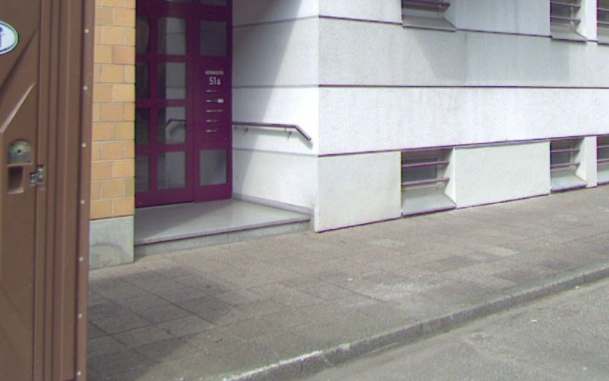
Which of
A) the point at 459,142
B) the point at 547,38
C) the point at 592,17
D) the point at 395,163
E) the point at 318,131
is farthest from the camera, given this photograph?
the point at 592,17

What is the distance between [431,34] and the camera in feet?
28.0

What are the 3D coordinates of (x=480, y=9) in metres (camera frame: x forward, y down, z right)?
(9.07, -2.16, 2.21)

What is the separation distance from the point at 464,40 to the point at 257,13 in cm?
257

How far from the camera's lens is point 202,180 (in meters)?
9.45

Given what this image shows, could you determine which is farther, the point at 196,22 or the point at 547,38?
the point at 547,38

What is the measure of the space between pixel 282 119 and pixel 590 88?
5.28 metres

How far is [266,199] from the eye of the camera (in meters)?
8.37

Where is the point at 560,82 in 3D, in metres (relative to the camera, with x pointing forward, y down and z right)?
(10.25, -1.45, 3.59)

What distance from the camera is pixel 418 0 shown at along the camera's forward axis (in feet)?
28.2

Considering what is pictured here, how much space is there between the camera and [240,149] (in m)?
8.76

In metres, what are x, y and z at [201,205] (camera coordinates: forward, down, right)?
(8.52, 0.14, -1.14)

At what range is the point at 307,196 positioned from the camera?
25.6ft

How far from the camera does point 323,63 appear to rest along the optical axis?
24.7 feet

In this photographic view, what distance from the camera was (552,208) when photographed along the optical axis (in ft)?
29.8

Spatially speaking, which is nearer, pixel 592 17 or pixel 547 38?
pixel 547 38

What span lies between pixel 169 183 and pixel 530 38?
517cm

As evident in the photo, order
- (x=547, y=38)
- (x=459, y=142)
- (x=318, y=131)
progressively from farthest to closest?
(x=547, y=38) > (x=459, y=142) > (x=318, y=131)

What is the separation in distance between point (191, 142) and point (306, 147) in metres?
1.46

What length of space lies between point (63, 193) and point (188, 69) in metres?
2.60

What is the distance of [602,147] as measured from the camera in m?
11.3

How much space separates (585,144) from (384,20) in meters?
4.50

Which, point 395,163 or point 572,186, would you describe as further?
point 572,186
